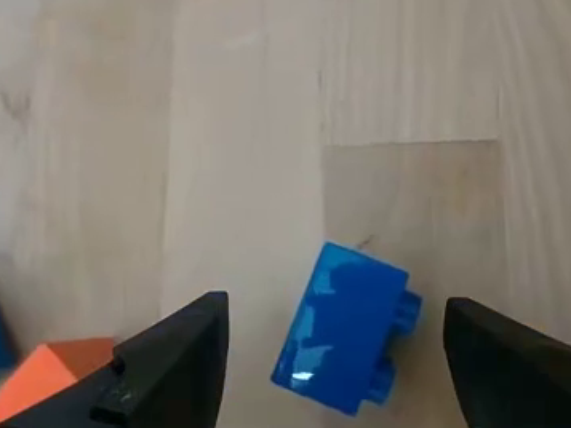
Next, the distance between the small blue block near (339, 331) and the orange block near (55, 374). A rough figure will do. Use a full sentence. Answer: In the real scene, the small blue block near (339, 331) and the orange block near (55, 374) are separated by 6 centimeters, point to point.
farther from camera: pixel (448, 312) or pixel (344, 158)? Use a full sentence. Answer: Seen from the camera, of pixel (448, 312) and pixel (344, 158) the further one is pixel (344, 158).
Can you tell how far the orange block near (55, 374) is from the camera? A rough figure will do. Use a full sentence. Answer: The orange block near (55, 374) has a depth from the camera of 11 centimeters.
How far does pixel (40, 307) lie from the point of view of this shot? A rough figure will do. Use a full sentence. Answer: The camera is separated from pixel (40, 307) by 15 centimeters.
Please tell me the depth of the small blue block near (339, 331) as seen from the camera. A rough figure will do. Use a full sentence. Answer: The camera is separated from the small blue block near (339, 331) by 10 centimeters.
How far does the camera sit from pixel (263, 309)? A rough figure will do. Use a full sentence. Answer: The camera is separated from pixel (263, 309) by 14 centimeters.
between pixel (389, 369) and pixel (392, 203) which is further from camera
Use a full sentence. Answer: Depth comparison of pixel (389, 369) and pixel (392, 203): the farther is pixel (392, 203).
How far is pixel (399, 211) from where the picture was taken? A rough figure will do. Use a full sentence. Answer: The distance between the camera and pixel (399, 211) comes out to 14 centimeters.
